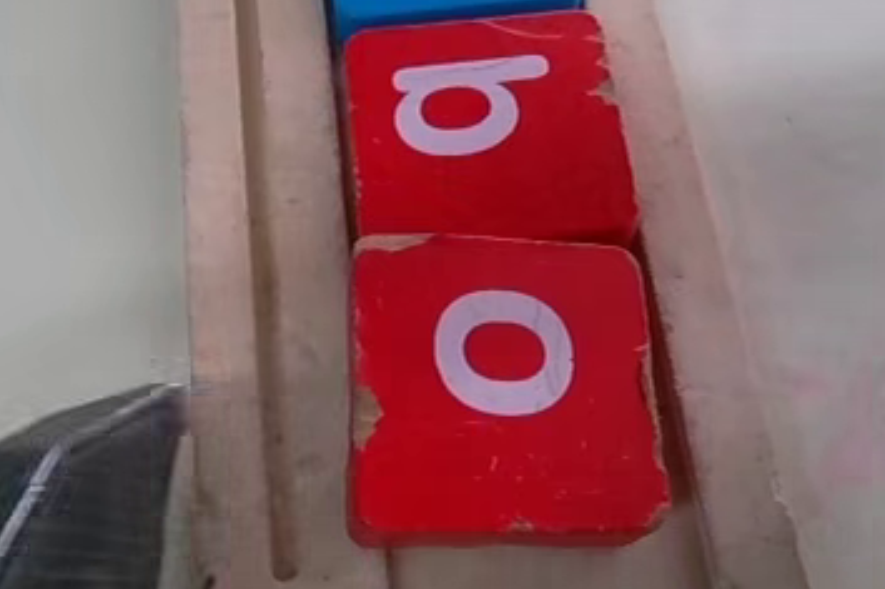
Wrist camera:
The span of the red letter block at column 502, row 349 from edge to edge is 3 centimeters.
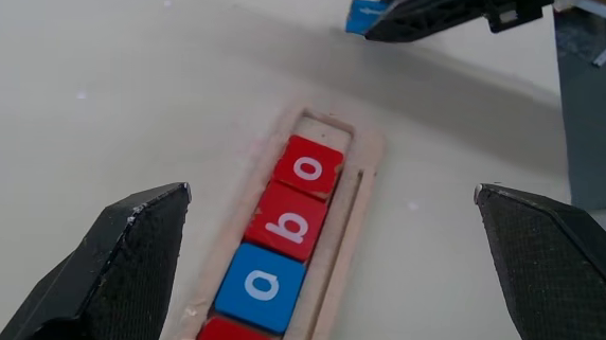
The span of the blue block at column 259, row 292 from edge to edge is 3 centimeters.
